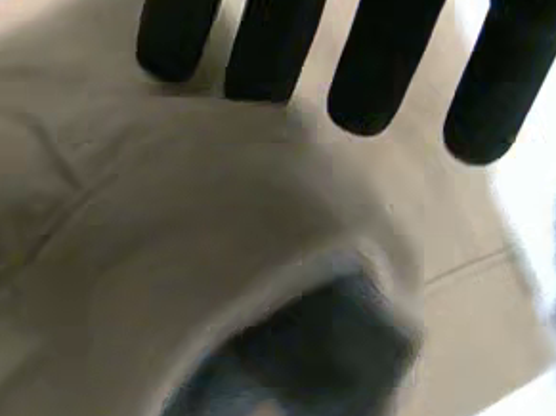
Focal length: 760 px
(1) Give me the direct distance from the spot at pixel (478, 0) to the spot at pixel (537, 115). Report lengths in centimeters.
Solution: 8.3
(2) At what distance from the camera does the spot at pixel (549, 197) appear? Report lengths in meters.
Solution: 0.357
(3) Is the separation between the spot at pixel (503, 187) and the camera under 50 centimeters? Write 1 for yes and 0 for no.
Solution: 1
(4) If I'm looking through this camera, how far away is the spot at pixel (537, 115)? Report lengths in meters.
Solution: 0.397
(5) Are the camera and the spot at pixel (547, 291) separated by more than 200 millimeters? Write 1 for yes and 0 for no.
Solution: 1
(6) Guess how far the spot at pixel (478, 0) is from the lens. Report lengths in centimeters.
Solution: 43.8
